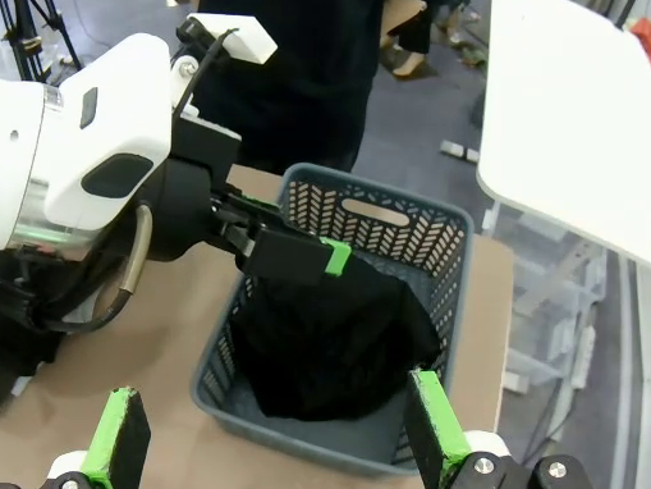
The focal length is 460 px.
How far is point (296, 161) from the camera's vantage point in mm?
868

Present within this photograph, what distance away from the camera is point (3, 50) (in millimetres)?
2057

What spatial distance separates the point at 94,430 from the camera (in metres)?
0.453

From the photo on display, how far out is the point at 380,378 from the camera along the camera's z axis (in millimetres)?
458

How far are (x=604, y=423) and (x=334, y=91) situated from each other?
4.985 feet

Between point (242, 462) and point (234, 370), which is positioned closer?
point (242, 462)

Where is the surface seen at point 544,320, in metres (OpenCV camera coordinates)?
(0.842, 0.279, 1.637)

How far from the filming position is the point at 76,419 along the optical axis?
45.7 centimetres

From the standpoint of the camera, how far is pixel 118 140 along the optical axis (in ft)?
0.530

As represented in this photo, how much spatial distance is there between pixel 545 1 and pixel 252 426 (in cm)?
156.7

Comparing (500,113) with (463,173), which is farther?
(463,173)

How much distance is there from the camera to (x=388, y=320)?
18.02 inches

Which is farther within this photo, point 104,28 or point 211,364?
point 104,28

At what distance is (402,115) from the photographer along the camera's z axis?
2183 millimetres

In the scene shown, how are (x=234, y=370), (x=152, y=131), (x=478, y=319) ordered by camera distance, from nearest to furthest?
(x=152, y=131) → (x=234, y=370) → (x=478, y=319)

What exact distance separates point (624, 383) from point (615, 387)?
0.049m

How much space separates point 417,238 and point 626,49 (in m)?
1.267

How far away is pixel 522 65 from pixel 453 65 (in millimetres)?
1689

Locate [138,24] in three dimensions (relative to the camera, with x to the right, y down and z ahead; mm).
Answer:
(-1117, -1365, 2480)

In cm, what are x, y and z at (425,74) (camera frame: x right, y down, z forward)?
(56.0, -94.1, 243.7)

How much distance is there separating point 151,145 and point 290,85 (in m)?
0.593

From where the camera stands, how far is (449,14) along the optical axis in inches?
106.52

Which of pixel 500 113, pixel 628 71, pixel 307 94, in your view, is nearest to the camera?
pixel 307 94
